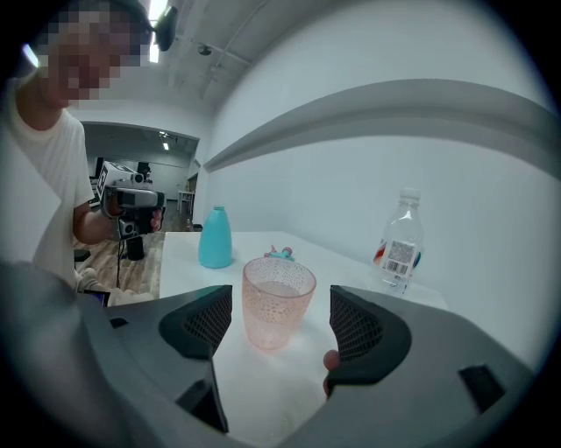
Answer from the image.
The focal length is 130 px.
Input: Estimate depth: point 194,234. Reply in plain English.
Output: About 46.3 cm from the camera.
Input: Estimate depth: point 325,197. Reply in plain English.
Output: About 65.9 cm from the camera.
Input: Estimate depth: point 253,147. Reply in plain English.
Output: About 126.0 cm from the camera.
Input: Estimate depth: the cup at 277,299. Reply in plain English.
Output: About 9.9 cm from the camera.
